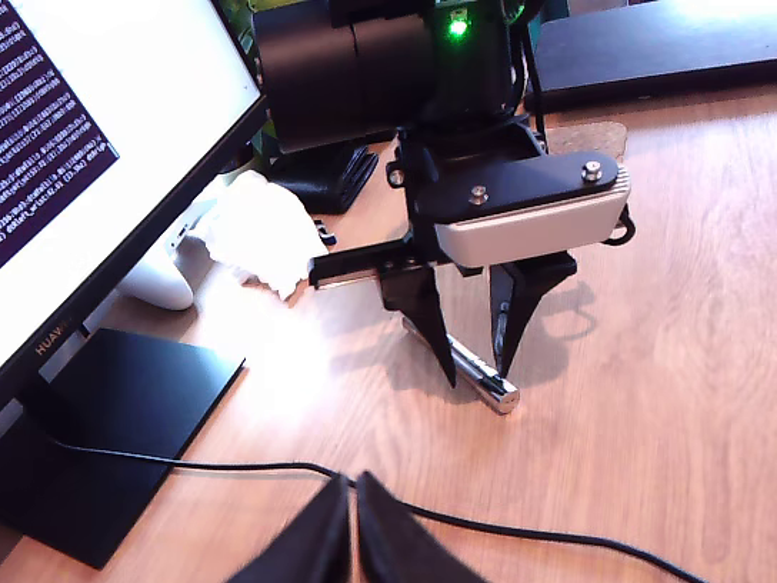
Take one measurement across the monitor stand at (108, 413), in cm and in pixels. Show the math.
Actual span ≈ 18.6 cm
Opposite edges: (26, 534), (160, 338)
Span in the image = √((160 − 26)² + (534 − 338)²) = 237 px
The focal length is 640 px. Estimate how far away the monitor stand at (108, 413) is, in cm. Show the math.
Distance = focal length × actual span / span in the image = 640 × 18.6 / 237 = 50.2 cm
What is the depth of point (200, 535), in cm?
41.2
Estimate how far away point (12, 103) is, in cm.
37.6
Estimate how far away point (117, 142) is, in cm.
43.5
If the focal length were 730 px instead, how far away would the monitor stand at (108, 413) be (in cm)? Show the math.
Distance = focal length × actual span / span in the image = 730 × 18.6 / 237 = 57.3 cm
